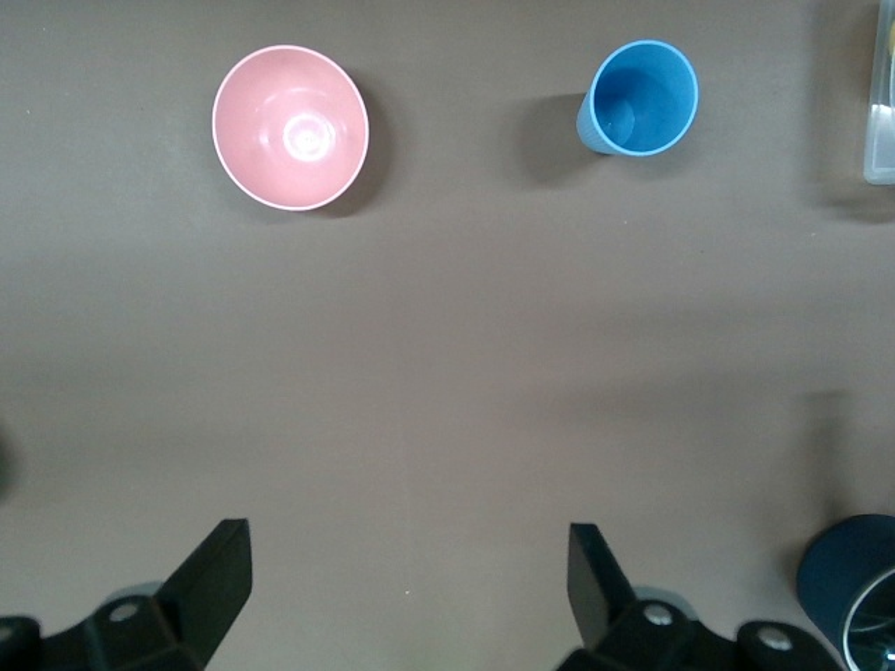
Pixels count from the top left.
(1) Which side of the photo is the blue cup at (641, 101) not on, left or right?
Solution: left
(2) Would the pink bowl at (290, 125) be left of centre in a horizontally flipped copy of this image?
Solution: no
